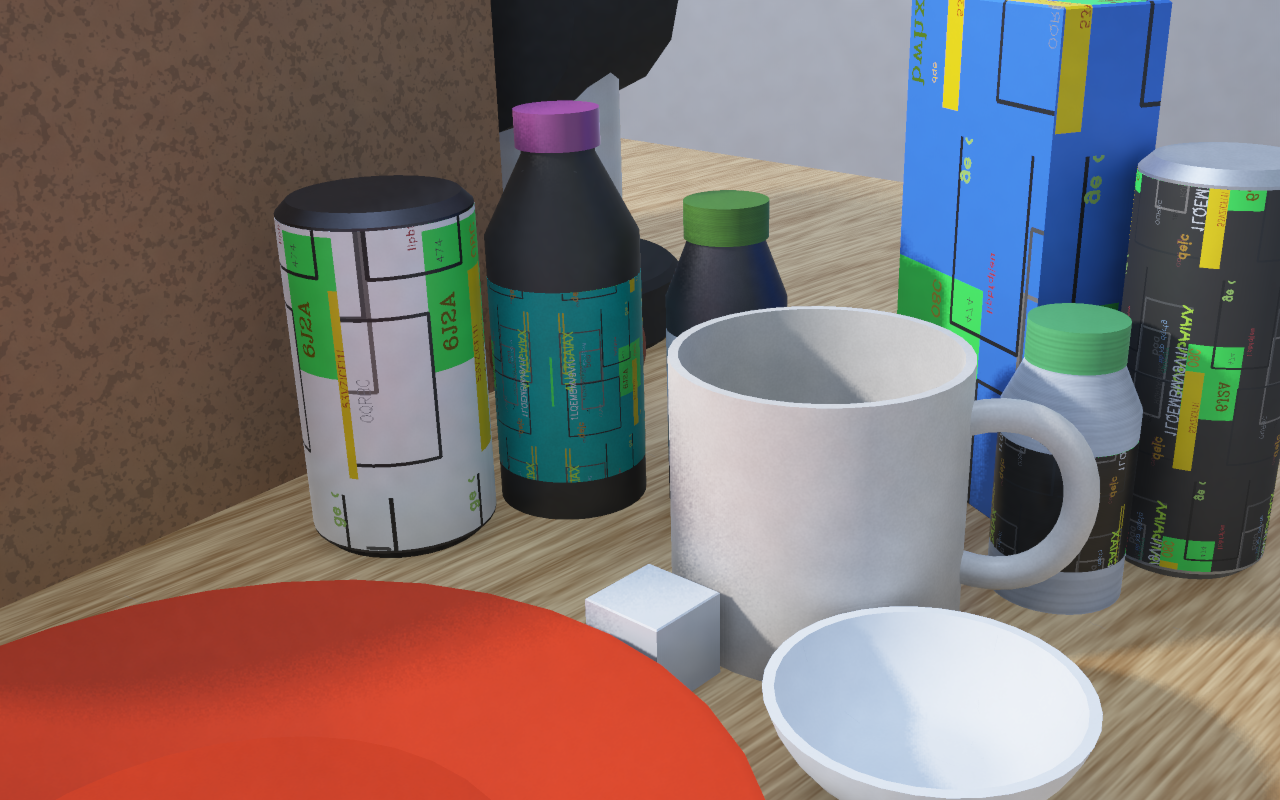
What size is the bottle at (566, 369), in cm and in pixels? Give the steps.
Real size: about 14.9 cm
Edge pixels: (557, 101), (571, 519)
Size in the image = sqrt((571 - 557)^2 + (519 - 101)^2) = 418 px
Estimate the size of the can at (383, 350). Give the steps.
Real size: about 13.1 cm
Edge pixels: (371, 176), (399, 557)
Size in the image = sqrt((399 - 371)^2 + (557 - 176)^2) = 382 px
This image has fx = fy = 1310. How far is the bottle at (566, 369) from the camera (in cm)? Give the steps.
Distance = focal length * real size / size in the image = 1310 * 14.9 / 418 = 46.7 cm
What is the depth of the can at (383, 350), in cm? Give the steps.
Distance = focal length * real size / size in the image = 1310 * 13.1 / 382 = 44.9 cm
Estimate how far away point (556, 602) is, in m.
0.42
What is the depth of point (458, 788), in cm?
33.0
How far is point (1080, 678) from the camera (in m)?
0.33
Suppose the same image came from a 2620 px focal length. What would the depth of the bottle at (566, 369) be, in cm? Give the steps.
Distance = focal length * real size / size in the image = 2620 * 14.9 / 418 = 93.4 cm
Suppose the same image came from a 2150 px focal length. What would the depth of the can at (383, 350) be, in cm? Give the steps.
Distance = focal length * real size / size in the image = 2150 * 13.1 / 382 = 73.7 cm
